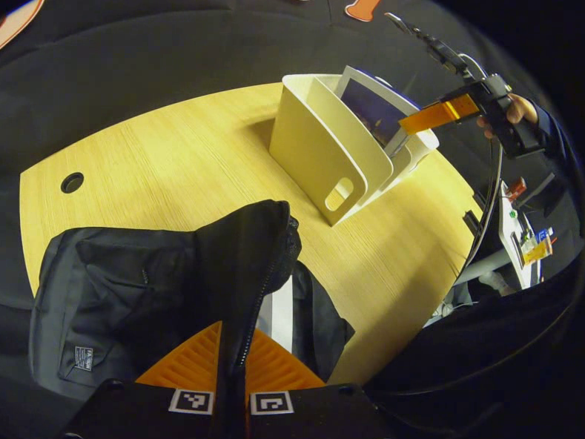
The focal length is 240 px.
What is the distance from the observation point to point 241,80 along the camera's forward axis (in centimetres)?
54.3

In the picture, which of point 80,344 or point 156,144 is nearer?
point 80,344

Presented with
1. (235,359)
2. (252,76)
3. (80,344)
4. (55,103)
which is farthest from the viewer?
(252,76)

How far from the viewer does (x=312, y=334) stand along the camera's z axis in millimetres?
272

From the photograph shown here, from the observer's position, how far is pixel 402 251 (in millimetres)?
458

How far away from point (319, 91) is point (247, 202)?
0.893 ft

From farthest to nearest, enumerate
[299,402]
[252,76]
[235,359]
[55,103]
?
[252,76] → [55,103] → [235,359] → [299,402]

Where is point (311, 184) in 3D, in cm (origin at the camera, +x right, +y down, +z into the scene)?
(3.6, -7.1, 41.9)

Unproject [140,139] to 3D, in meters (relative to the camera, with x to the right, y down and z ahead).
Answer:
(-0.305, -0.204, 0.399)

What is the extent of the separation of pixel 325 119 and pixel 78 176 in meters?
0.499

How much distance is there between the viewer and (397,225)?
1.601 ft

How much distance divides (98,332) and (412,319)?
1.747 ft

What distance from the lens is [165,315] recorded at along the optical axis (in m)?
0.244

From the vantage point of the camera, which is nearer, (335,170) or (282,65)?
(335,170)

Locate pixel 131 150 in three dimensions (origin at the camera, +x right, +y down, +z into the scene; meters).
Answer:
(-0.311, -0.170, 0.379)

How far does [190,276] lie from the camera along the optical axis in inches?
10.79

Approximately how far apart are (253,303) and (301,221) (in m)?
0.292

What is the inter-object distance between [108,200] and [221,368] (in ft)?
1.263

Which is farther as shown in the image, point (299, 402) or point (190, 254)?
point (190, 254)

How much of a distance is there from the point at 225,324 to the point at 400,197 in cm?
53.6

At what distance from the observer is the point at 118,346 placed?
0.651 ft

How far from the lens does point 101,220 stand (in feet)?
0.967

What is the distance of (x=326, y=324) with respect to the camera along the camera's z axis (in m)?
0.286
